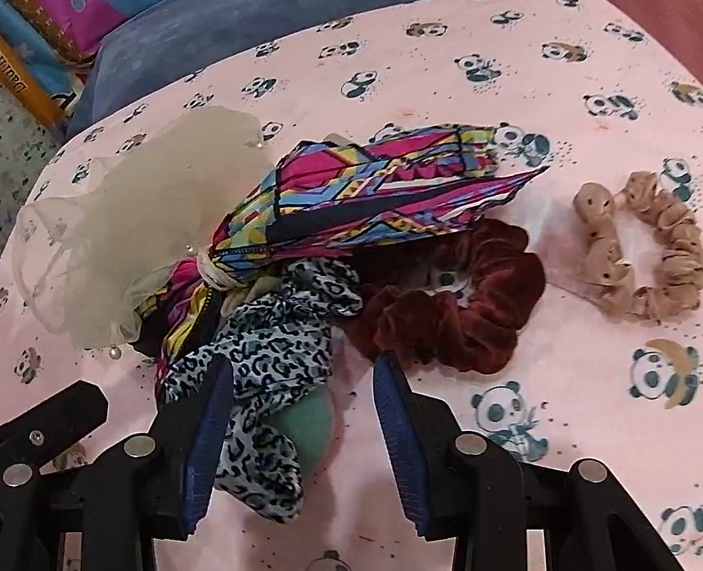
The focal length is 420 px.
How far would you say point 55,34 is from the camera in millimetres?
581

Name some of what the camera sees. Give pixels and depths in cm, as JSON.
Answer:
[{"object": "maroon velvet scrunchie", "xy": [456, 308], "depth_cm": 15.5}, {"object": "beige ruffled scrunchie", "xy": [640, 247], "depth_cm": 16.4}, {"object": "leopard-print fabric scrunchie", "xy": [266, 349], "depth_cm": 14.1}]

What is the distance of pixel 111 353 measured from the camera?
8.64 inches

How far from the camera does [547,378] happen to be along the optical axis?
0.499 ft

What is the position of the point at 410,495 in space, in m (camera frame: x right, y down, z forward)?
(0.013, 0.044, 0.081)

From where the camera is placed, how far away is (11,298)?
294 mm

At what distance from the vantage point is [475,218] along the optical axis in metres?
0.153

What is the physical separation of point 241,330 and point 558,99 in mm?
227

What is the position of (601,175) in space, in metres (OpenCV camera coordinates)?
(0.133, -0.055, 0.189)

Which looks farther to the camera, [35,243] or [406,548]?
[35,243]

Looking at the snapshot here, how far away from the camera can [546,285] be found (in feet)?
0.561

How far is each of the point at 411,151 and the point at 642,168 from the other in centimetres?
13.4

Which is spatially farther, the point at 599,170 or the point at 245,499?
the point at 599,170

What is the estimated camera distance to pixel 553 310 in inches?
6.49

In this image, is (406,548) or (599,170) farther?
(599,170)

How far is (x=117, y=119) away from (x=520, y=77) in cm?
42.2

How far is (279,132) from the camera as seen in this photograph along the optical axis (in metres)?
0.275

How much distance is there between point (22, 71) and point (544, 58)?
0.892 m
